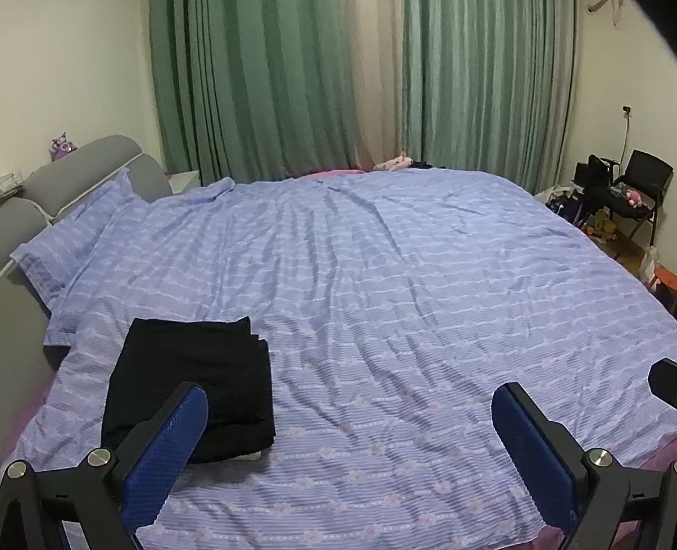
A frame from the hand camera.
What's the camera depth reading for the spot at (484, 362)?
Somewhere near 0.66 m.
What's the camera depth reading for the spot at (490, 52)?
Somewhere near 2.07 m.
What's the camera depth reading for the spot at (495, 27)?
Somewhere near 1.94 m.
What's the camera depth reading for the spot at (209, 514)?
Somewhere near 0.42 m.
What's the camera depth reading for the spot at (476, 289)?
Somewhere near 0.87 m.
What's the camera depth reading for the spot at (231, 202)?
Somewhere near 1.46 m.
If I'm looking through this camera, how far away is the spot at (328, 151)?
About 2.47 m.
